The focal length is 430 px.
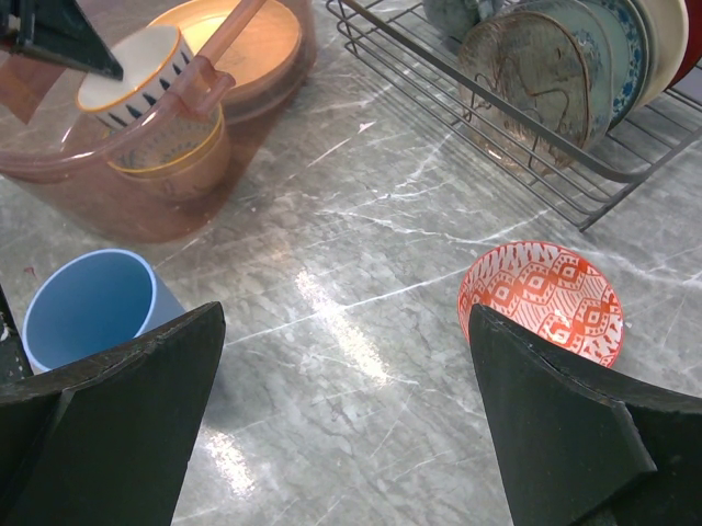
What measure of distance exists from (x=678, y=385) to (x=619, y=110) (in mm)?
234

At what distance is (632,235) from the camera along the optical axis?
1.312ft

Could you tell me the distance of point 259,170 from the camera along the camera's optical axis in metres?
0.48

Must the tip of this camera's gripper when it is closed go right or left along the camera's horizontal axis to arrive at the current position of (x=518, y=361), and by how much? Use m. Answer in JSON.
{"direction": "right", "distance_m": 0.044}

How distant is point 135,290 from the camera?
0.32 metres

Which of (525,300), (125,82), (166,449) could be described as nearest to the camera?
(166,449)

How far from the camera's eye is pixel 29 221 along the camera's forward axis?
1.591 feet

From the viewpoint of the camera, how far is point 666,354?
346mm

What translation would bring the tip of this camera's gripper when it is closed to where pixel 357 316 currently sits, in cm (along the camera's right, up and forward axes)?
(0.3, -3.1, 24.0)

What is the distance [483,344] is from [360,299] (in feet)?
0.87

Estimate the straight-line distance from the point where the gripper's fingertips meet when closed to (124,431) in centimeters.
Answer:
7.7

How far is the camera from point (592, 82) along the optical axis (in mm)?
363

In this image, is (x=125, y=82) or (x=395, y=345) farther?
(x=125, y=82)

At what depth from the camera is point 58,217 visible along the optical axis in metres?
0.48

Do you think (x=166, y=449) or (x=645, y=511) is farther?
(x=166, y=449)

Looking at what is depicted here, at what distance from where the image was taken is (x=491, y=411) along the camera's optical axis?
0.408 ft

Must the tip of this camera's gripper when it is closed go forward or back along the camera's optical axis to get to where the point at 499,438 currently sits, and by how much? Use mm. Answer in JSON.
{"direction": "back", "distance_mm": 32}

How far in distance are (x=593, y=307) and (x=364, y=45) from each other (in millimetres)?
434

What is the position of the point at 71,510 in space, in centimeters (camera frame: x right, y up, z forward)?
(-5.1, -4.4, 7.6)

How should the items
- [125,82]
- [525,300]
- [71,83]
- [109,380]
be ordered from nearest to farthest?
[109,380]
[525,300]
[125,82]
[71,83]

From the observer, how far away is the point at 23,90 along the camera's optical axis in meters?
0.50

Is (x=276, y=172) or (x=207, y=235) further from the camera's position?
(x=276, y=172)

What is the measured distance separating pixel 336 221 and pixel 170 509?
1.140ft

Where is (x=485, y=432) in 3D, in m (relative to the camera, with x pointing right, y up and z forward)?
(0.098, -0.133, 0.332)

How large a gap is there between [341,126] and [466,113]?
0.471 feet

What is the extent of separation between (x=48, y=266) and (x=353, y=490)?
0.39 metres

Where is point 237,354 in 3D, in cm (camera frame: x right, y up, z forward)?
(-10.8, -8.3, 38.2)
